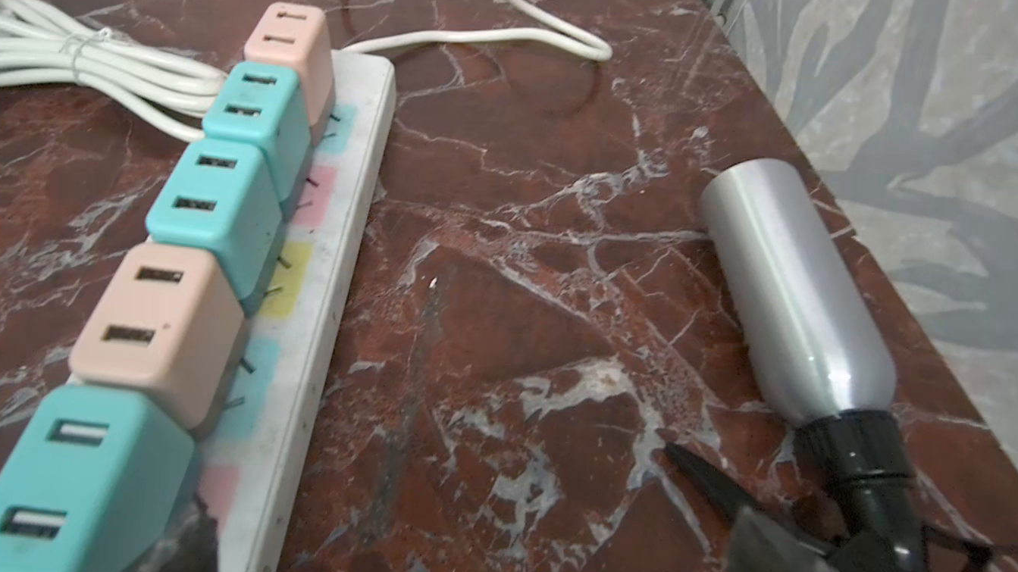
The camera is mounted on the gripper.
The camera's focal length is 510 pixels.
1. If a robot misplaced the teal USB charger plug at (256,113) onto the silver cylinder at (817,346)'s location, which direction in the image fixes it, left or right?
left
2. Pushing the teal USB charger plug in a straight line until it touches the silver cylinder at (817,346): which way does the teal USB charger plug travel in the camera's view, left or right?
right
3. Sweeping upward from the bottom border of the picture, would the silver cylinder at (817,346) be reached before the teal USB charger plug?
yes
4. If a banner gradually covered the image from the top down, which of the teal USB charger plug or the silver cylinder at (817,346) would be hidden first?
the teal USB charger plug
